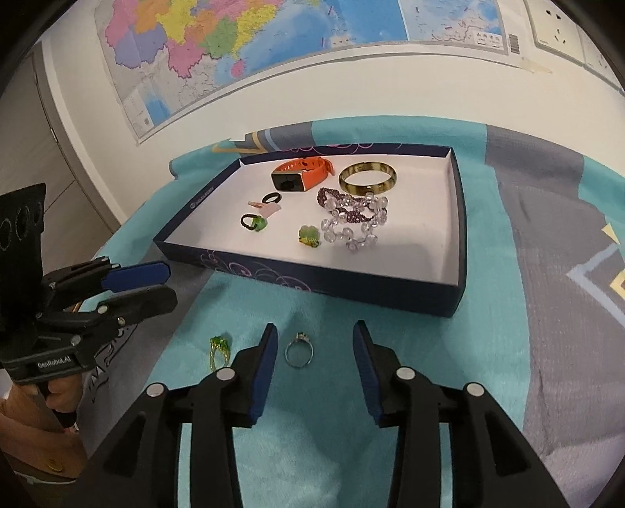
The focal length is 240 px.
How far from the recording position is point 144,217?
39.0 cm

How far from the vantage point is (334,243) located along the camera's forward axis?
191 millimetres

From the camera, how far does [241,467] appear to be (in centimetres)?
9.6

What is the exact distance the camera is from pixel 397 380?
7.3 cm

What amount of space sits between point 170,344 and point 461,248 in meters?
0.227

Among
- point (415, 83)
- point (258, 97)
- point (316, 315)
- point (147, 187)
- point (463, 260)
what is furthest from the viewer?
point (147, 187)

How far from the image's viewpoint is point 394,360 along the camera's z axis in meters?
0.087

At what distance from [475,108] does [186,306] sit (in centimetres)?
40.7

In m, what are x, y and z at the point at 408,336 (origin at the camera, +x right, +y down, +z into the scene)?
(0.054, 0.038, 0.127)

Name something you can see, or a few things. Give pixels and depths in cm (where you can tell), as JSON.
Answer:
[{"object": "silver ring", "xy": [298, 349]}, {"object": "bangle", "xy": [366, 177]}, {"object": "dark blue tray", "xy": [351, 287], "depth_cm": 14.0}, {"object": "green ring", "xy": [254, 222]}, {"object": "orange watch", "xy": [300, 174], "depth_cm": 23.9}, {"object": "green-gold ring", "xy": [218, 349]}]

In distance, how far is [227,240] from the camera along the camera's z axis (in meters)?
0.235

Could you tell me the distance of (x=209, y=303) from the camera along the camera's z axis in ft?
0.612

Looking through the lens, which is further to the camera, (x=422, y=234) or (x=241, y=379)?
(x=422, y=234)

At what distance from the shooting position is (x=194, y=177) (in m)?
0.450

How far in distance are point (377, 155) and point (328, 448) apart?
275mm

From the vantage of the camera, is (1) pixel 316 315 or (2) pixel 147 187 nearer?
(1) pixel 316 315

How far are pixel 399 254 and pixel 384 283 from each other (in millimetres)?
52

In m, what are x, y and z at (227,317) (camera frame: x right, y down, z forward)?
(-0.066, 0.036, 0.171)
